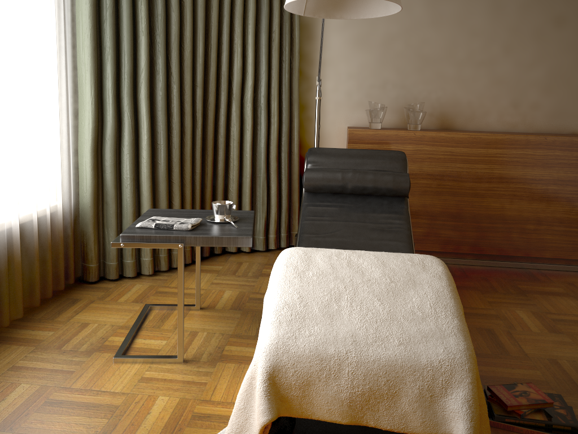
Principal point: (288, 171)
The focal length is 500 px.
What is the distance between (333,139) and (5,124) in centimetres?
229

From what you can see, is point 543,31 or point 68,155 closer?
point 68,155

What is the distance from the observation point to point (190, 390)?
1.82m

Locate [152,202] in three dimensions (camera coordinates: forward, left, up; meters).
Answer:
(2.93, 0.80, -0.18)

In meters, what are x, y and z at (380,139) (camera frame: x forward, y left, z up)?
(3.35, -0.61, 0.22)

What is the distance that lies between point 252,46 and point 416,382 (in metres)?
2.48

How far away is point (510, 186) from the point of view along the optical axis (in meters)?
3.30

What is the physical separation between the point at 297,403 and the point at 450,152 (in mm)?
2332

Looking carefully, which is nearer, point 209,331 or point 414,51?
point 209,331

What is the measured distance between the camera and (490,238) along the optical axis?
3.35m

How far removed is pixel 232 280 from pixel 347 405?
1.70 m

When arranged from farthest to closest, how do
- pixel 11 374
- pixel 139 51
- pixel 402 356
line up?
pixel 139 51 > pixel 11 374 > pixel 402 356

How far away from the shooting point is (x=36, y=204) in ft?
7.73

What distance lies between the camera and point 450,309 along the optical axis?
151cm

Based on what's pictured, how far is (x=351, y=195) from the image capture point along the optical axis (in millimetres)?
2723

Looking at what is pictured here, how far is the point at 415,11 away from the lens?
3639 mm

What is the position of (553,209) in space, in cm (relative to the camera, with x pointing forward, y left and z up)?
(329, -174, -25)

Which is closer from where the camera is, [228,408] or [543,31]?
[228,408]

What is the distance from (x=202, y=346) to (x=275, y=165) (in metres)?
1.60

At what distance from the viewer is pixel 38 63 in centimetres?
236

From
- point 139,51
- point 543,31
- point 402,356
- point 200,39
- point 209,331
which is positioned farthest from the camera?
point 543,31

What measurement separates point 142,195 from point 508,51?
273 cm

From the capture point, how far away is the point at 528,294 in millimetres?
2878
